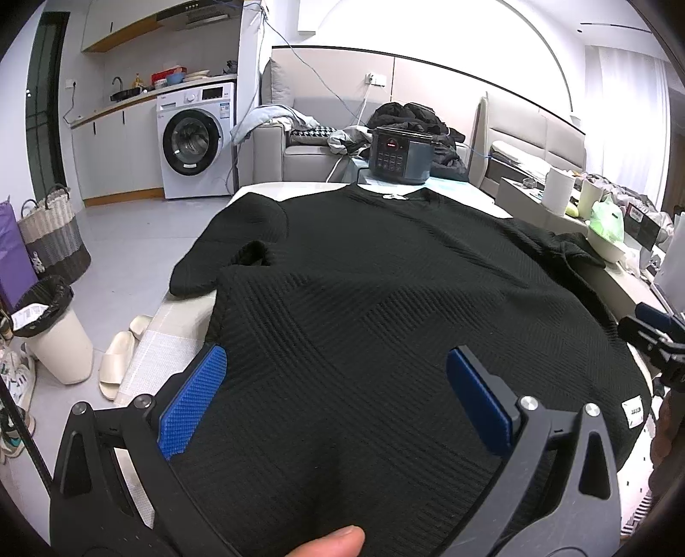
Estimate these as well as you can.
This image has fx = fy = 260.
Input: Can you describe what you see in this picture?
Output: A black long-sleeved garment is spread out on a white-covered table in a cluttered room, with a sofa behind it and a washing machine in a kitchen area at the back.
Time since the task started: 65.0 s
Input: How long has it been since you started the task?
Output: It has been 65.0 seconds since the task started.
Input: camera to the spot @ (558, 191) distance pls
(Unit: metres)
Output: 0.607 m, roughly.
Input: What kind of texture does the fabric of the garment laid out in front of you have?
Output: The fabric has a ribbed texture with fine raised lines.
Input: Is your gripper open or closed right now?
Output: It is open.
